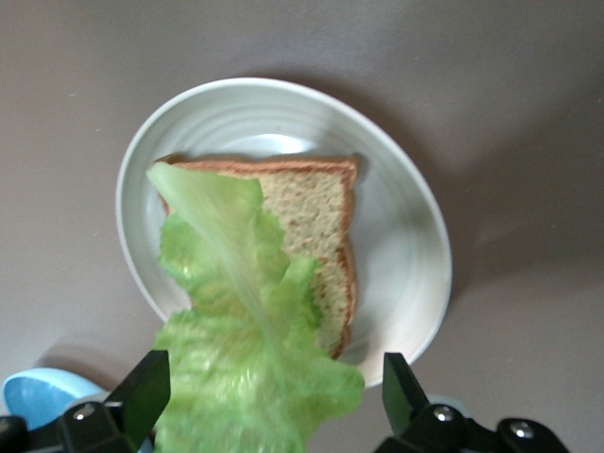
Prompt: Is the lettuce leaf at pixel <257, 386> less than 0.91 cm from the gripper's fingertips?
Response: no

